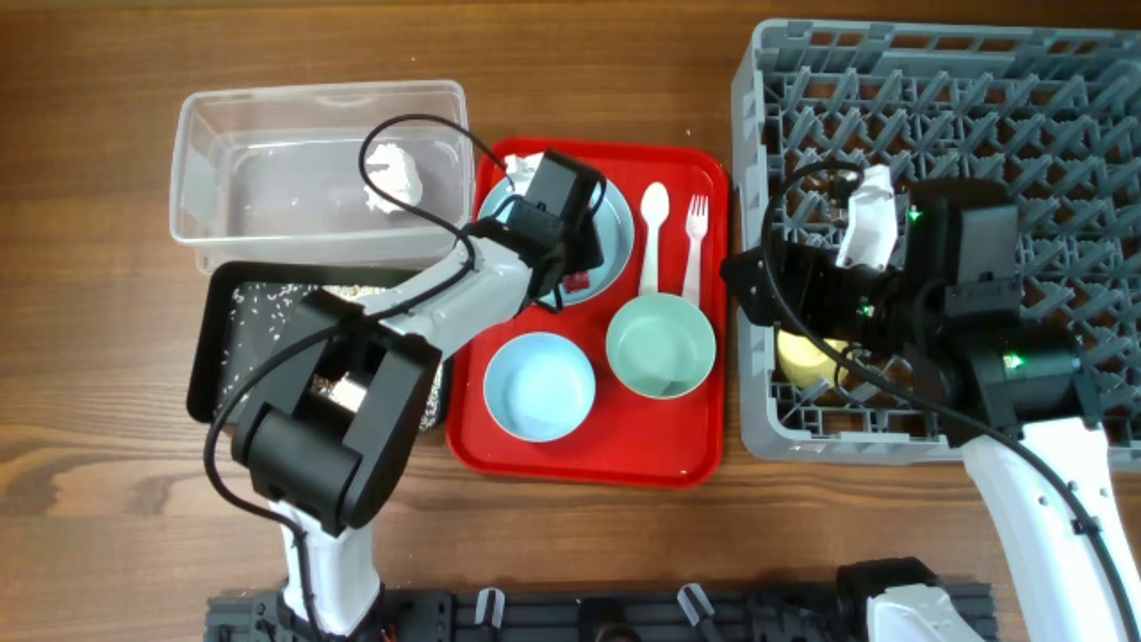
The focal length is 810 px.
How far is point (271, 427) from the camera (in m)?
0.489
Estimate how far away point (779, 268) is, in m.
0.600
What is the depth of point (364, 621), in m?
0.683
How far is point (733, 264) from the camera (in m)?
0.659
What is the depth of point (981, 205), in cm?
48.6
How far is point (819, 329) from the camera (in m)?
0.612
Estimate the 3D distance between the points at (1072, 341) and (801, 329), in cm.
17.8
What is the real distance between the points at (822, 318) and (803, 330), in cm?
2.1
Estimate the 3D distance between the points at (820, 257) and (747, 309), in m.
0.069
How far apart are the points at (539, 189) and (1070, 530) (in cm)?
46.8
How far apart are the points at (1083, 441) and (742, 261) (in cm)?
27.4
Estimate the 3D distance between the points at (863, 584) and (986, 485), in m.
0.247
